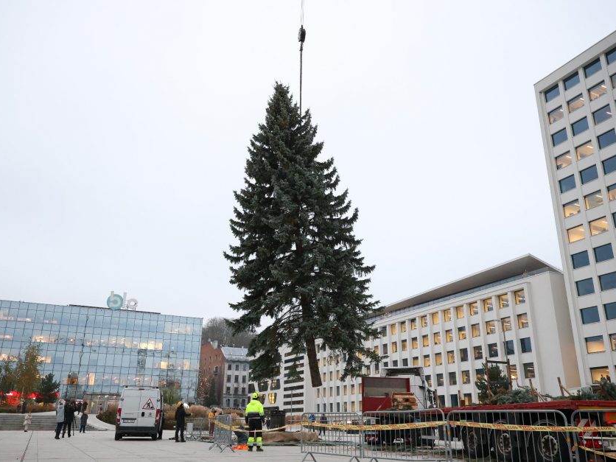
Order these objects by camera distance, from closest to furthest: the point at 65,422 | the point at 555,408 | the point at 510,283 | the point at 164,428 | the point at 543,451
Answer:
the point at 543,451
the point at 555,408
the point at 65,422
the point at 164,428
the point at 510,283

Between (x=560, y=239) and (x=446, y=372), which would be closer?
(x=560, y=239)

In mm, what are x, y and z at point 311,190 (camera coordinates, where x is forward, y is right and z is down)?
(24719, 168, -2062)

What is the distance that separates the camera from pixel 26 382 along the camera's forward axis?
212 ft

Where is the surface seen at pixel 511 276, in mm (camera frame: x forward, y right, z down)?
(65543, 27445, 6152)

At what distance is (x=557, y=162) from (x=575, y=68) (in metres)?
11.0

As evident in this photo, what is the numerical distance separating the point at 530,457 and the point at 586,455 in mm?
2848

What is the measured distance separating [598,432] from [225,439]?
12.6 metres

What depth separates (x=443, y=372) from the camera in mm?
69844

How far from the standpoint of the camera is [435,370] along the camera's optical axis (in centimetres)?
7166

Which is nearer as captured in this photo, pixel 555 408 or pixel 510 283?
pixel 555 408

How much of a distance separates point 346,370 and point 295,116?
14.2m

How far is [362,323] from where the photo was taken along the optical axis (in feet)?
79.8

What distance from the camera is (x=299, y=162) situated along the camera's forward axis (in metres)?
26.0

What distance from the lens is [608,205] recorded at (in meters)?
51.2

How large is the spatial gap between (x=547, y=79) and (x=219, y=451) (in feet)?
201

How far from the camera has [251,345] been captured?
2481 centimetres

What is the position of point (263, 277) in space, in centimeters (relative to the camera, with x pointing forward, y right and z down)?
(2503, -230, 239)

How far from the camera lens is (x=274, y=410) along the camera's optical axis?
25.5 meters

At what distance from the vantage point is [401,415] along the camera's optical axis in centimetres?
1682

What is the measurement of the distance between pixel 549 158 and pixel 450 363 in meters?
30.9

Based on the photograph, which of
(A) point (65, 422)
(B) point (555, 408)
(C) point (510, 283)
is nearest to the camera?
(B) point (555, 408)

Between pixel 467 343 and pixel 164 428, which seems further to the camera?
pixel 467 343
